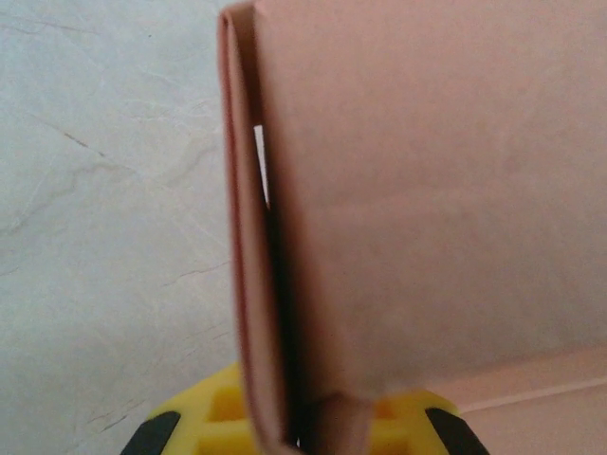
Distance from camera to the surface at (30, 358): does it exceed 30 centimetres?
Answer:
Nope.
